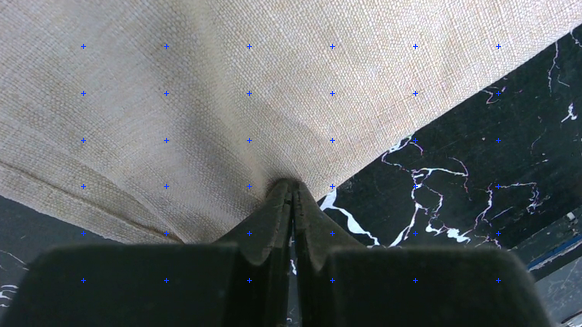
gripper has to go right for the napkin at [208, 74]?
no
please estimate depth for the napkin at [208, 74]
4.0 in
